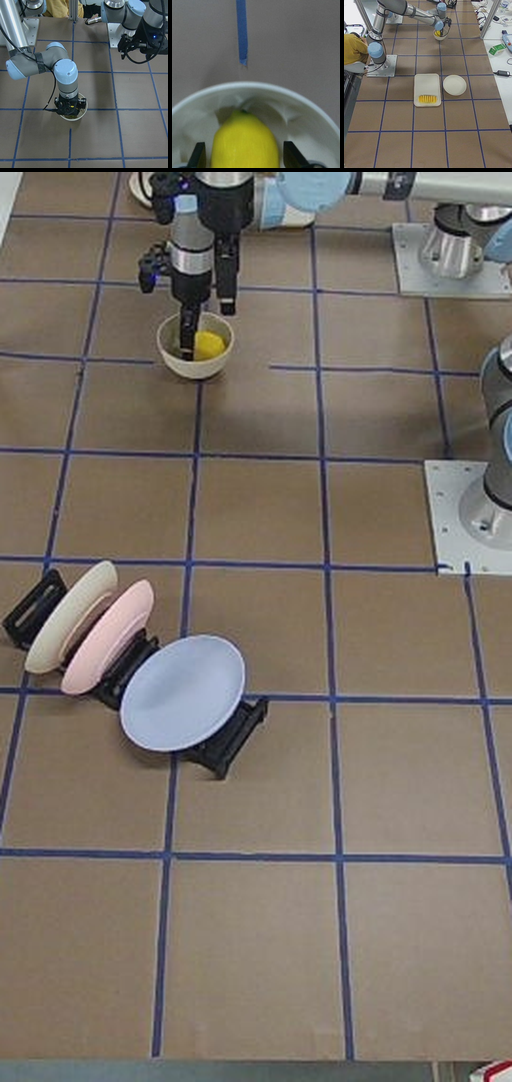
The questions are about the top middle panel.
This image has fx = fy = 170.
[INFO] fingertips → the lemon seen at (243, 143) (centimeters): 3.1
